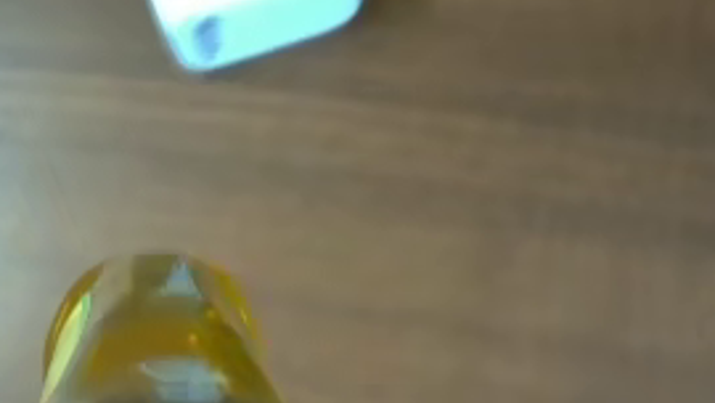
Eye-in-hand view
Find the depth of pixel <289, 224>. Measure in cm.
around 41.1 centimetres
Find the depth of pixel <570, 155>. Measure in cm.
around 41.8 centimetres
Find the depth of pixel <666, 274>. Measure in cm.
around 41.0 centimetres
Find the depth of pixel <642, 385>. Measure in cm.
around 40.1 centimetres
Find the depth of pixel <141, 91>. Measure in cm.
around 42.1 centimetres
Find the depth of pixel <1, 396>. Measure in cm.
around 39.4 centimetres
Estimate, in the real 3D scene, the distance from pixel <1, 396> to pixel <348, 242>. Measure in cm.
around 18.5 centimetres
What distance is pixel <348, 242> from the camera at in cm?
around 41.0 centimetres
